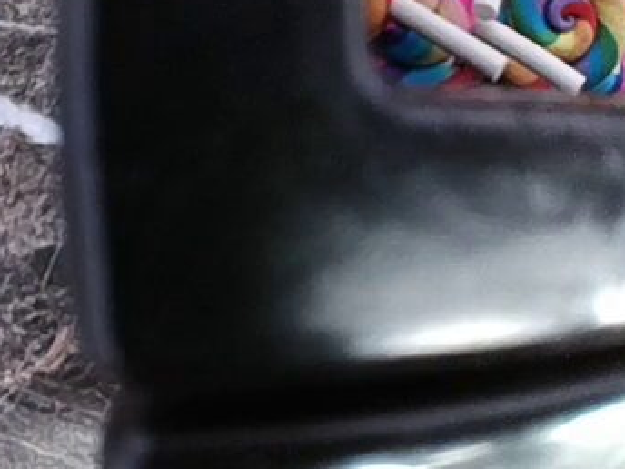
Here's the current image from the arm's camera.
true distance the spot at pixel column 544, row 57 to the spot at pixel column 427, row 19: 2 cm
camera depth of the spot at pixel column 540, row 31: 9 cm
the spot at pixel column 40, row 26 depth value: 10 cm
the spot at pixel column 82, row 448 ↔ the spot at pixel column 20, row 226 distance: 5 cm
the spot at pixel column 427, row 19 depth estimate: 9 cm
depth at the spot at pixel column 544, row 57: 9 cm
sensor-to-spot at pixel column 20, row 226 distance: 11 cm
